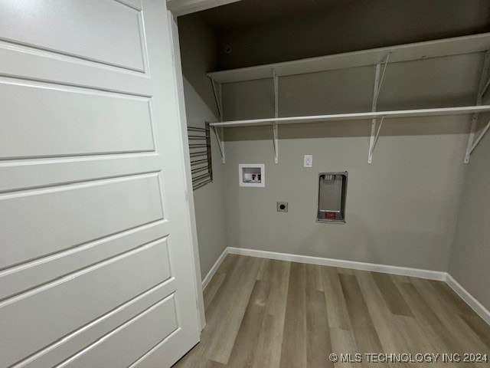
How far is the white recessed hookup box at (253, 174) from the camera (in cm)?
222.3
